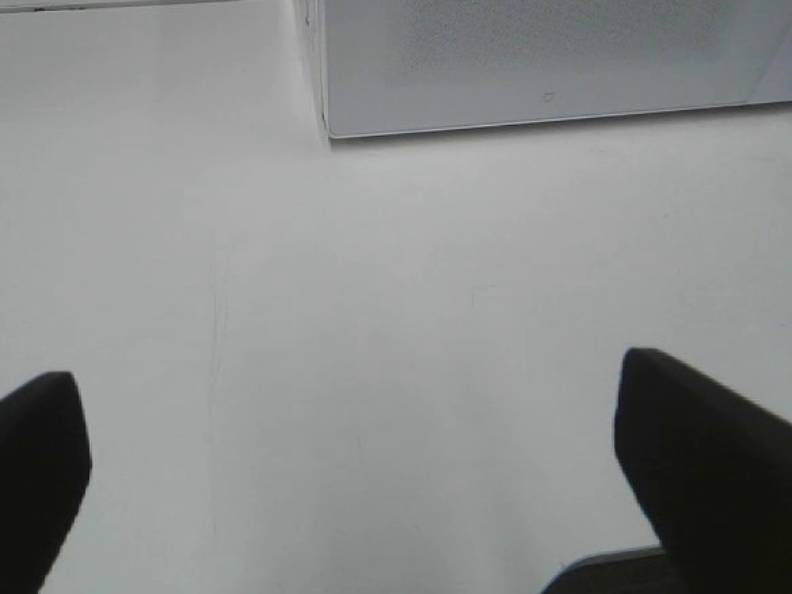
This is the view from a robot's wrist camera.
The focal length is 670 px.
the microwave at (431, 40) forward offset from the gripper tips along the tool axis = 40.0 cm.
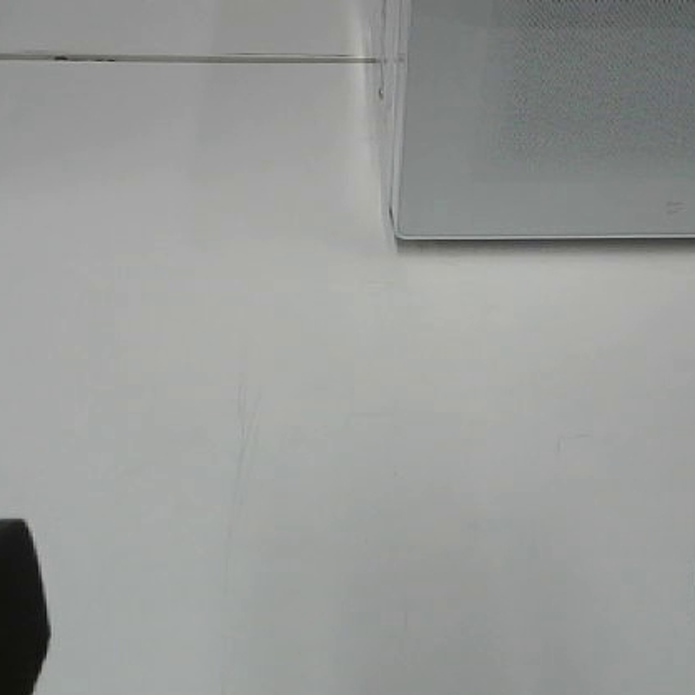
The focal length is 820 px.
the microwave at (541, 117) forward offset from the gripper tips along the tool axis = 38.2 cm.
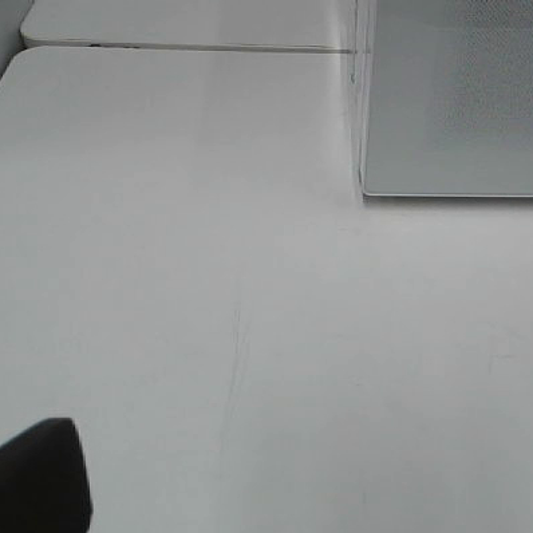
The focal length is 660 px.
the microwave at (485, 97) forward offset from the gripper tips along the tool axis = 38.9 cm.
